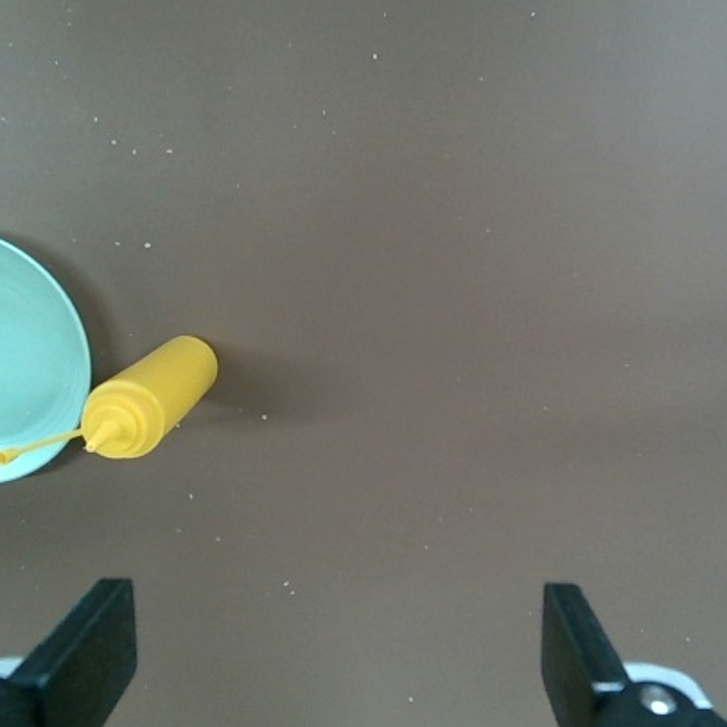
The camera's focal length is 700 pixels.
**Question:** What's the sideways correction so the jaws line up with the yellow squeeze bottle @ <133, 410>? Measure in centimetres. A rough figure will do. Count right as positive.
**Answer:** -13

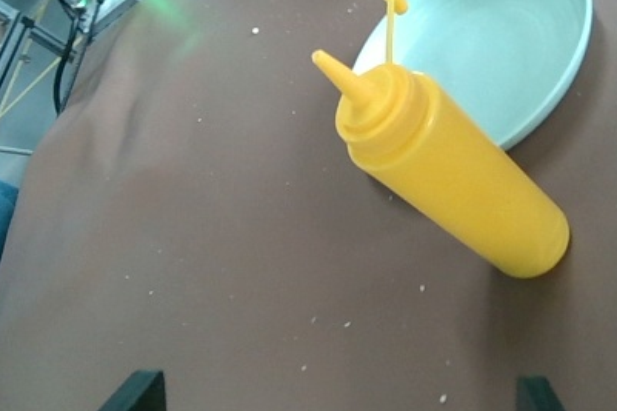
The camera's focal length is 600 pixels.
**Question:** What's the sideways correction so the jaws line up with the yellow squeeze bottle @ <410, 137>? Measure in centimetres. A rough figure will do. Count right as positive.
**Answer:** +2

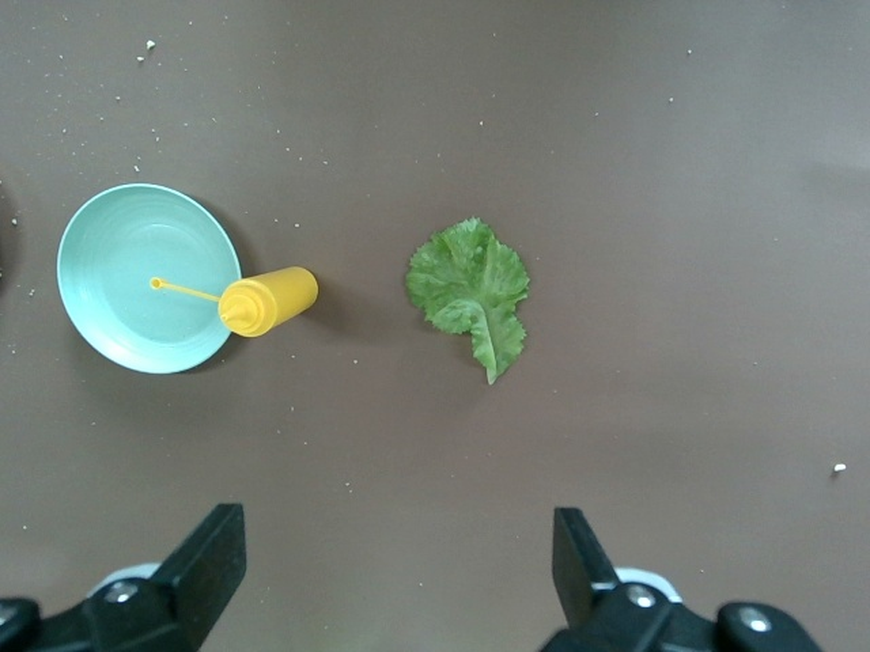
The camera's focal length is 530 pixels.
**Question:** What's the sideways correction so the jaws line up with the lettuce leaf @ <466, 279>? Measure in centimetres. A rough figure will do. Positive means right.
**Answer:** +4

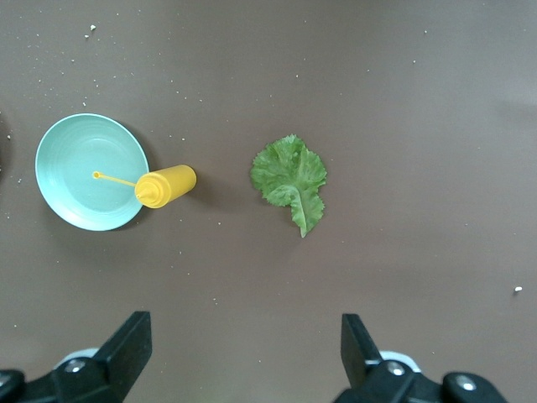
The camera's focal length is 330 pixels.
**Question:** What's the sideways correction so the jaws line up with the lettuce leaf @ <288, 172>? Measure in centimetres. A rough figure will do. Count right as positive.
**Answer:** +4

